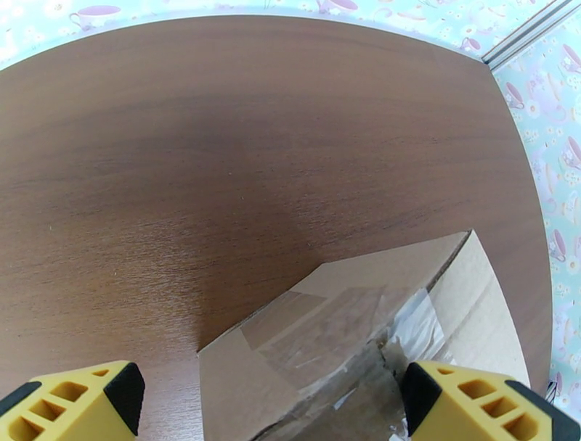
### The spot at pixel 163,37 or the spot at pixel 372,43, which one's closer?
spot at pixel 163,37

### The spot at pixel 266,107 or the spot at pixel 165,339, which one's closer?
spot at pixel 165,339

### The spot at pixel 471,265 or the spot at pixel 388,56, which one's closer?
spot at pixel 471,265

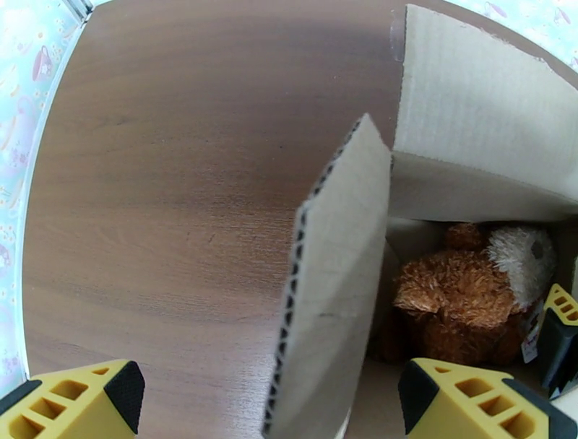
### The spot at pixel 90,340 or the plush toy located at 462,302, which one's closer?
plush toy located at 462,302

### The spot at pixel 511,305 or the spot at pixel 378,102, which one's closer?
spot at pixel 511,305

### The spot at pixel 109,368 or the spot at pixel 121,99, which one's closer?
spot at pixel 109,368

